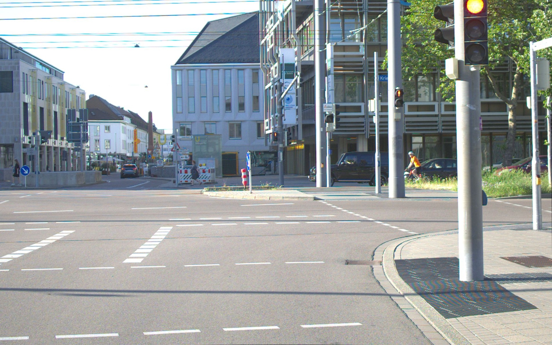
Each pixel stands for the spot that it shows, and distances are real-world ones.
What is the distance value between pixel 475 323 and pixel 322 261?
204 inches

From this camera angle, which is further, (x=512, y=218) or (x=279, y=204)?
(x=279, y=204)

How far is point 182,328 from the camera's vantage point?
337 inches

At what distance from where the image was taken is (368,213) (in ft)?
78.4

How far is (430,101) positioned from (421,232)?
47.9m

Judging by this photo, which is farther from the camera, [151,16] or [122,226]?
[151,16]

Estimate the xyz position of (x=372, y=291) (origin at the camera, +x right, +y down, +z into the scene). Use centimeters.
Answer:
(109, 135, 1092)

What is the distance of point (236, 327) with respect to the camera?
865 centimetres

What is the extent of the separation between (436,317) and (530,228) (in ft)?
36.0

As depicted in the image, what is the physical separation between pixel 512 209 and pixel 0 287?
55.5ft

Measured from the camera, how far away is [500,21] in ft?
189

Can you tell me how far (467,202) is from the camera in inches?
1084

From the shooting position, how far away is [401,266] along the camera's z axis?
13306 millimetres

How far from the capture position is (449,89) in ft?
205

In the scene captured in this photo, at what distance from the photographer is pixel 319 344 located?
803 centimetres

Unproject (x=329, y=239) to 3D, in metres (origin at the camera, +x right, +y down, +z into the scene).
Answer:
(0.96, 1.23, 17.15)

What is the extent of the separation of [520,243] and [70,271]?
7447 mm

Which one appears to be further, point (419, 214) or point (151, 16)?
point (151, 16)

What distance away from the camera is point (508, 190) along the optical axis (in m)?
29.9

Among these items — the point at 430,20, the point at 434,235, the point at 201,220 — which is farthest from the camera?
the point at 430,20

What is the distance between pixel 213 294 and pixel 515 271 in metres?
4.17

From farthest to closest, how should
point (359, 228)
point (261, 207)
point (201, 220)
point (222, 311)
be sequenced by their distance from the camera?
point (261, 207), point (201, 220), point (359, 228), point (222, 311)

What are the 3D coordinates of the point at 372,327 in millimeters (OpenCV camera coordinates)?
(860, 1380, 8624)
